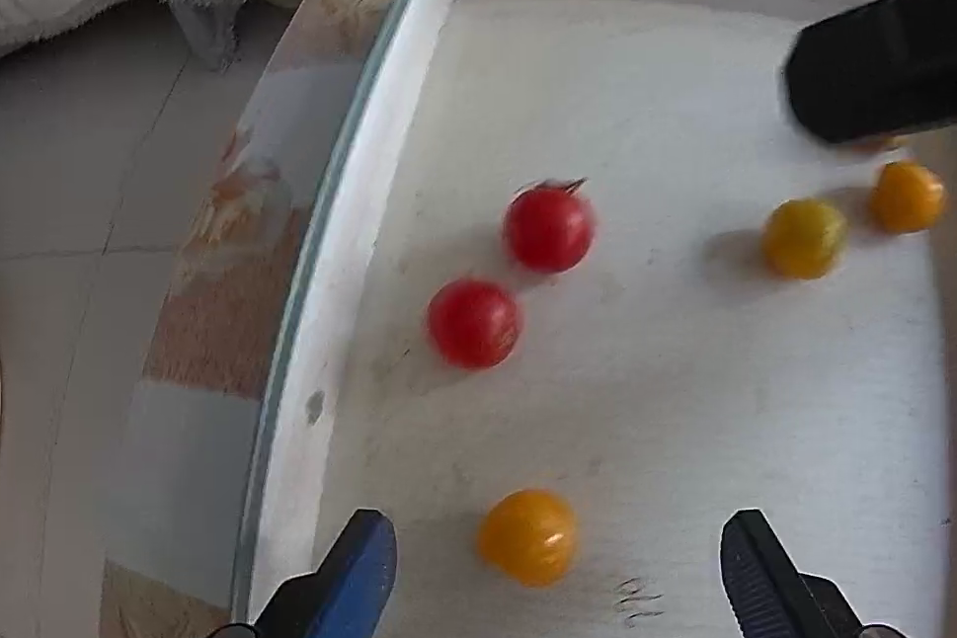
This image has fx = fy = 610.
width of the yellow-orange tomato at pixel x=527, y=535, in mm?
21
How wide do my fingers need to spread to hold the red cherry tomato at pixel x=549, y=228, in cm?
2.3
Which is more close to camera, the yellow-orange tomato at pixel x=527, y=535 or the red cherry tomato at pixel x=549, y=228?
yellow-orange tomato
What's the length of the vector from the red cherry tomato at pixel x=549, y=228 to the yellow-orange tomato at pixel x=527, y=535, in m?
0.072
